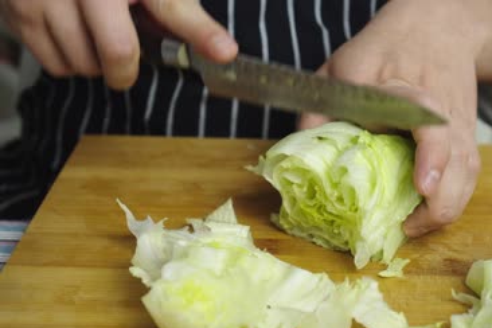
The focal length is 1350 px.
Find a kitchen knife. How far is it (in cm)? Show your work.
Pixel: (282, 84)
Opposite edges: (140, 43), (444, 121)
Size in pixels = sqrt((444 - 140)^2 + (121 - 43)^2) = 314 px
Real size ≈ 18.0 cm
Depth = focal length * real size / size in pixels = 1350 * 18.0 / 314 = 77.4 cm
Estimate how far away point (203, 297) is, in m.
0.697
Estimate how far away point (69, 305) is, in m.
0.740
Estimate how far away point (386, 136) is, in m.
0.804
